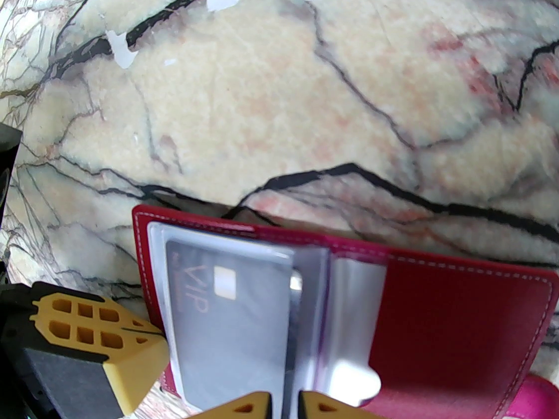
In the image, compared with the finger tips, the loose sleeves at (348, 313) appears higher.
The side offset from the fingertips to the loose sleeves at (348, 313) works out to 0.7 in to the right.
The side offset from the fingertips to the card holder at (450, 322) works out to 1.8 in to the right.
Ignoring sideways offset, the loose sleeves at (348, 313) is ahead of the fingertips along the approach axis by 0.7 in.
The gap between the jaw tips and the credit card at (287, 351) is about 0.6 in.
